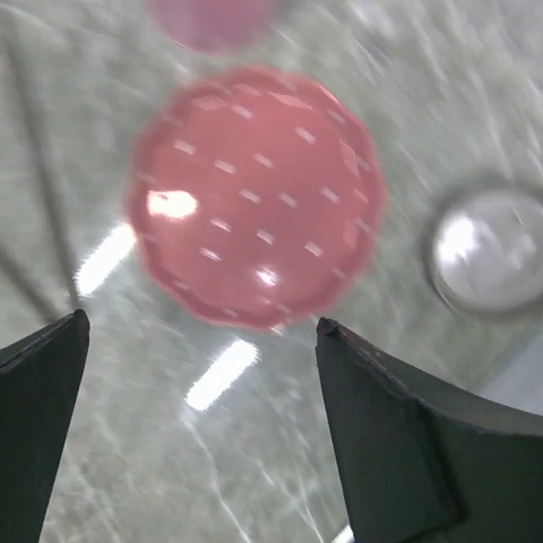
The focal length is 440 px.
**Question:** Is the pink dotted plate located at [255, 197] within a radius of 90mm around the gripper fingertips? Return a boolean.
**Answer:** false

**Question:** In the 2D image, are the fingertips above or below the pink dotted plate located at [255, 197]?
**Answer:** In the 2D image, the fingertips are below the pink dotted plate located at [255, 197].

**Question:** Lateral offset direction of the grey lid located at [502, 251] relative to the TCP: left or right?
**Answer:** The grey lid located at [502, 251] lies to the gripper's right.

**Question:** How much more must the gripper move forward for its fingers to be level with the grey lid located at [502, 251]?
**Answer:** In the gripper's forward direction, the gap from the tips to the grey lid located at [502, 251] measures 172mm.

